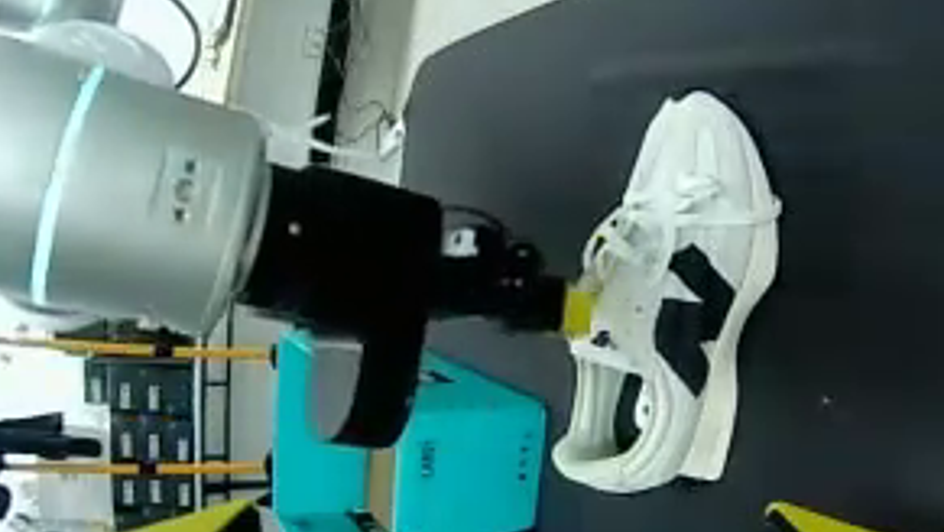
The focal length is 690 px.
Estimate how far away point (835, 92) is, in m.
0.411
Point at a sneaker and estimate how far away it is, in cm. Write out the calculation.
Position in the image: (676, 267)
Edge pixels: (620, 492), (720, 105)
Size in the image = √((720 − 620)² + (492 − 105)²) = 400 px
True size ≈ 27.4 cm
Distance from the camera = focal length × true size / size in the image = 690 × 27.4 / 400 = 47.3 cm
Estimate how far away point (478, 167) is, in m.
0.792
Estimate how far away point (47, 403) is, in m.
2.668
